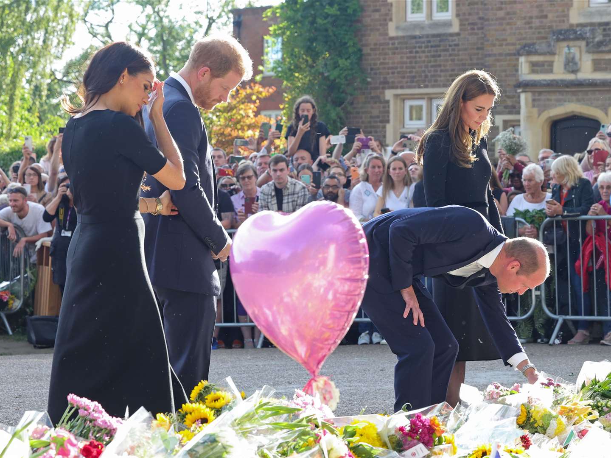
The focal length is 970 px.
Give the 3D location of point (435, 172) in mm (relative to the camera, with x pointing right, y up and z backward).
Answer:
(713, 310, -5293)

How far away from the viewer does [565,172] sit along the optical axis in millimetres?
9831

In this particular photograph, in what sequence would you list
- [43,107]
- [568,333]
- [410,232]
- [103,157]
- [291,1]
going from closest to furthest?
1. [103,157]
2. [410,232]
3. [568,333]
4. [291,1]
5. [43,107]

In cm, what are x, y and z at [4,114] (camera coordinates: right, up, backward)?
(-929, 354, -2989)

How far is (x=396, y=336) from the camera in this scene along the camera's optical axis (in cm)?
460

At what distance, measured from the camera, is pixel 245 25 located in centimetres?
3892

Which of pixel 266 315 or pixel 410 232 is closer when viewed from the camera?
pixel 266 315

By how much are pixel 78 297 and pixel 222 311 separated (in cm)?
635

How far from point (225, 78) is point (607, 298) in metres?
6.30

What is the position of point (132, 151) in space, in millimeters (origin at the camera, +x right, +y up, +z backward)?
(-685, 307, -3833)

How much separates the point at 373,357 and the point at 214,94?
4.94m

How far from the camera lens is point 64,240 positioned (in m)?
10.4

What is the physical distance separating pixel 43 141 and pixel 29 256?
2355 centimetres

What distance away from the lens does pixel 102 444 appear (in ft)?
9.21

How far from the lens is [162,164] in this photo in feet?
12.8

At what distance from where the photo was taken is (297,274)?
323cm

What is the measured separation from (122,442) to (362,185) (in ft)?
26.1

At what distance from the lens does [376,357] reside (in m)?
9.04

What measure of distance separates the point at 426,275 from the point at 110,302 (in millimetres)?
1579

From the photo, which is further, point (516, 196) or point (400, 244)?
point (516, 196)

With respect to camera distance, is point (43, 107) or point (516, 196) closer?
point (516, 196)

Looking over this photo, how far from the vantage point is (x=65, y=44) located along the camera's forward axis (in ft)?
98.7

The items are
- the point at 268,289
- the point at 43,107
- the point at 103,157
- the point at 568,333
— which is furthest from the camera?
the point at 43,107
